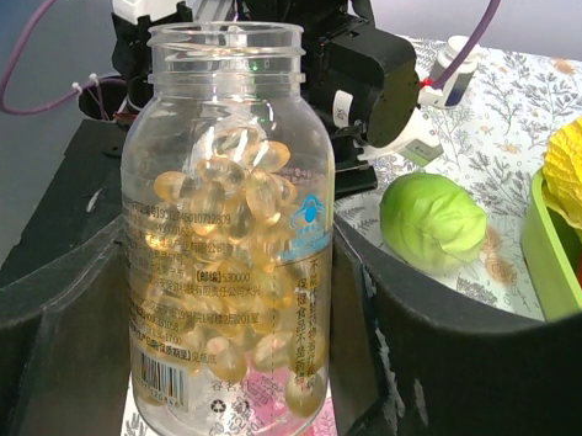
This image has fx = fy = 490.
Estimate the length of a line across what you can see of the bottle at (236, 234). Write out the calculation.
Physical span ≈ 4.6 cm
Edges: (127, 234), (331, 234)
Span in pixels = 331 − 127 = 204 px
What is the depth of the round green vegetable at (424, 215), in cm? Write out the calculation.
Physical span ≈ 9.4 cm
Edges: (390, 185), (473, 259)
Span in pixels = √((473 − 390)² + (259 − 185)²) = 111 px
Depth = focal length × physical span ÷ span in pixels = 490 × 9.4 ÷ 111 = 41.5 cm
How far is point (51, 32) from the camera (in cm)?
73.2
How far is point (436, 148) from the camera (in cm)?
41.5
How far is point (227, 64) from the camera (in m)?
0.098
